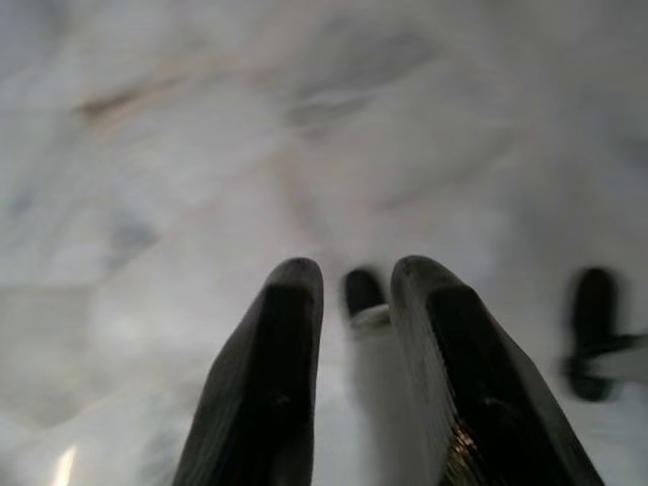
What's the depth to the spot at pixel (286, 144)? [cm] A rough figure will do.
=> 70 cm
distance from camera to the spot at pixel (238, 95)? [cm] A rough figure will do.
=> 71 cm
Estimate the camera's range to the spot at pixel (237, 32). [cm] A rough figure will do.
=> 72 cm
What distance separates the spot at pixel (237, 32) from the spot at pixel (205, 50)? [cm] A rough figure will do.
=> 6 cm
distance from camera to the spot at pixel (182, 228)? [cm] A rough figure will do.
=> 71 cm
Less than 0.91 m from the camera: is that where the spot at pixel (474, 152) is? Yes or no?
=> Yes
